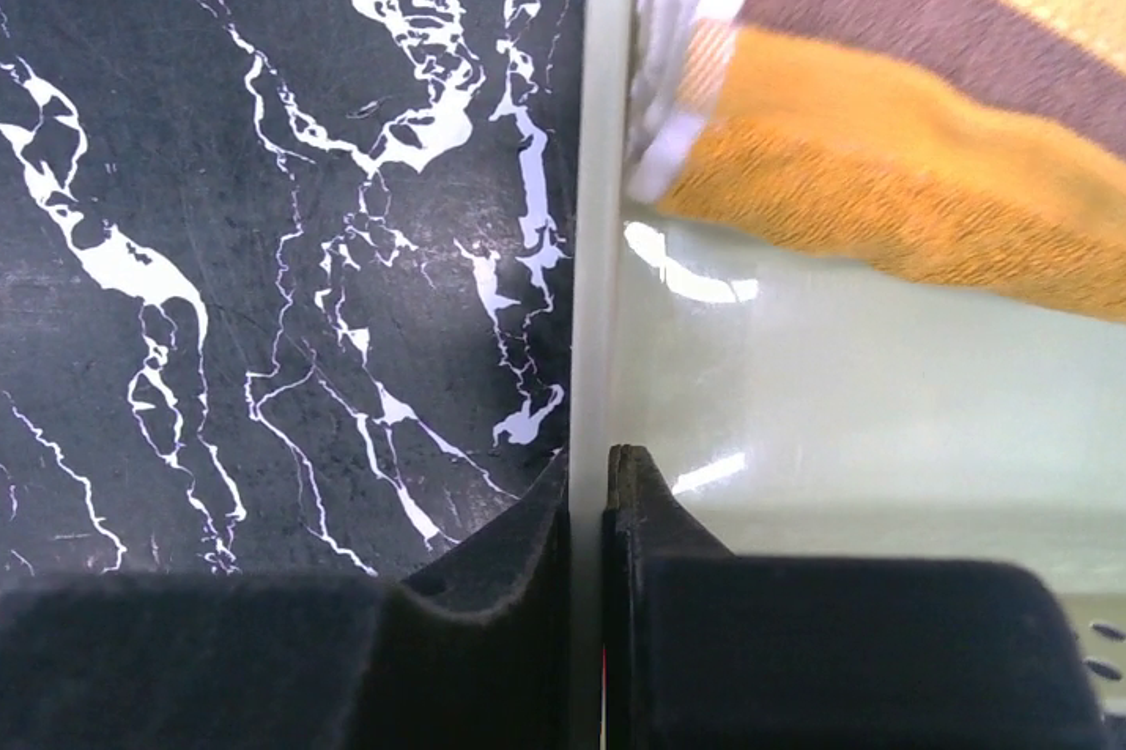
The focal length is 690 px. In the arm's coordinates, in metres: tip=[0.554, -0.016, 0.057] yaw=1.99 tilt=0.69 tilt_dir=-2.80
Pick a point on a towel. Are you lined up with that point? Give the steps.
Towel: pixel (1030, 147)
Where the gripper would land, going straight down: (592, 417)
Error right in the image ~ 0.097 m
Error up in the image ~ 0.068 m
Image right, in the arm's axes = (cos(yaw), sin(yaw)) = (cos(1.99), sin(1.99)) = (-0.407, 0.913)
Image up, in the arm's axes = (-sin(yaw), cos(yaw)) = (-0.913, -0.407)
Move = error right * image right + error up * image up = 0.097 * (-0.407, 0.913) + 0.068 * (-0.913, -0.407) = (-0.102, 0.061) m
New position = tip + move = (0.554, -0.016) + (-0.102, 0.061) = (0.452, 0.045) m
Length of the move = sqrt((-0.102)**2 + 0.061**2) = 0.119 m
Lined up (within 0.02 m)? 0.119 >= 0.02, so no
